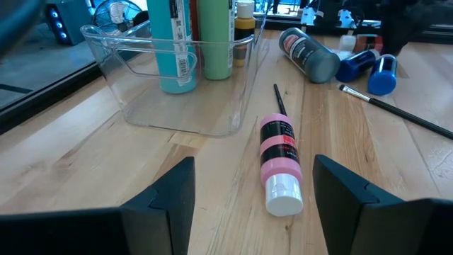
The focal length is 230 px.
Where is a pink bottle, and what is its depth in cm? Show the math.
Position in the image: (280, 166)
Endpoints: (261, 165), (299, 164)
Size in the image = sqrt((299 - 261)^2 + (165 - 164)^2) = 38 px
Actual size: about 3.1 cm
Distance = focal length * actual size / size in the image = 230 * 3.1 / 38 = 18.8 cm
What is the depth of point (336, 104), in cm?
30.9
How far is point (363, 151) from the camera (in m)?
0.237
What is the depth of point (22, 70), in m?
2.395
